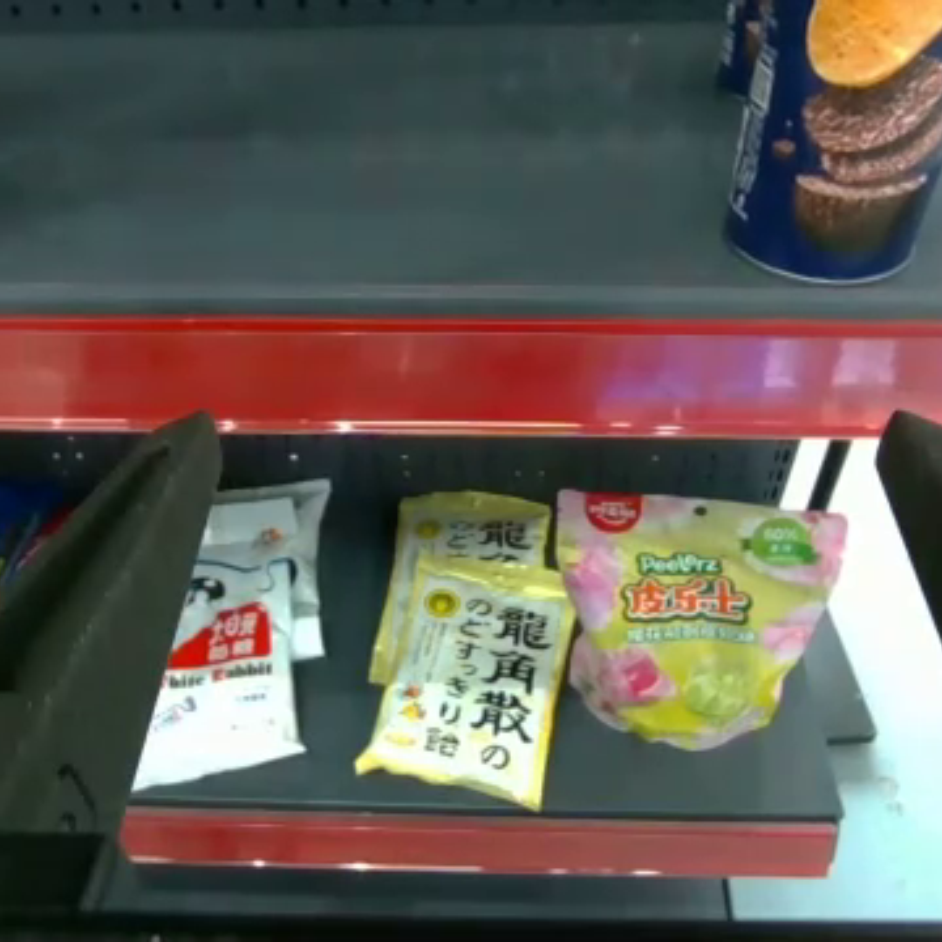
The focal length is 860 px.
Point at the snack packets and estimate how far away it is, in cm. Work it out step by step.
Position in the image: (482, 665)
Opposite edges: (447, 783), (493, 565)
Size in pixels = sqrt((493 - 447)^2 + (783 - 565)^2) = 223 px
True size: about 18.1 cm
Distance = focal length * true size / size in pixels = 860 * 18.1 / 223 = 69.8 cm
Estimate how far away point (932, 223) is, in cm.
32.1
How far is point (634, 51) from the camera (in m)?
0.467
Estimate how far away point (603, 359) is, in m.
0.292
